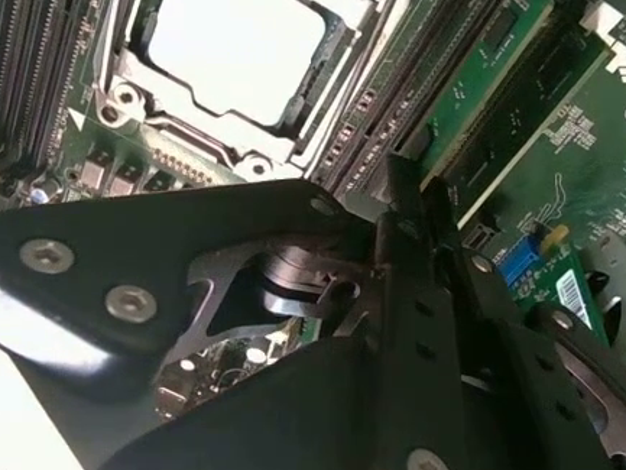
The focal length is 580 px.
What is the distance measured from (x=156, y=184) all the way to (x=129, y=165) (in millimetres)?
11

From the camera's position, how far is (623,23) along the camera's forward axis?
14.7 cm

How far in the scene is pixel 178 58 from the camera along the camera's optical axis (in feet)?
0.560

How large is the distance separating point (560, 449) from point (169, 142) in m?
0.156

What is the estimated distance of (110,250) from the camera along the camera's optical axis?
0.084 meters

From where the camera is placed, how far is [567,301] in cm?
15.4

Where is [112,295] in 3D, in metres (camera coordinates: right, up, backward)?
(-0.026, -0.008, -0.077)

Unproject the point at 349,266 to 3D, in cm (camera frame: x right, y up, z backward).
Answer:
(0.8, -0.6, -11.7)

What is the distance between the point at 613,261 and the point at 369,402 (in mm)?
107

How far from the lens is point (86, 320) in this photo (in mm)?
72

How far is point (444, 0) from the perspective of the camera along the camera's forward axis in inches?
5.95

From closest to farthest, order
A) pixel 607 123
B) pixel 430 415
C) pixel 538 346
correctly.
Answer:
pixel 430 415
pixel 538 346
pixel 607 123

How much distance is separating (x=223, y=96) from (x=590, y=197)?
0.394ft

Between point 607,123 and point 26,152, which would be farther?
point 26,152

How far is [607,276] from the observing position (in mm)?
148

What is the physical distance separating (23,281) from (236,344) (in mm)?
178

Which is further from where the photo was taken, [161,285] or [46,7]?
[46,7]

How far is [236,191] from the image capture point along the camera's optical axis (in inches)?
4.34

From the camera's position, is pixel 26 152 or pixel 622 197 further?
pixel 26 152

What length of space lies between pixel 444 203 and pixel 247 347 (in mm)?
119

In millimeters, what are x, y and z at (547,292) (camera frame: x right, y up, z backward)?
(70, -17, -166)

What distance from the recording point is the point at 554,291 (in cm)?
16.2

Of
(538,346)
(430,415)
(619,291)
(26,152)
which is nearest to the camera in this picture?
(430,415)
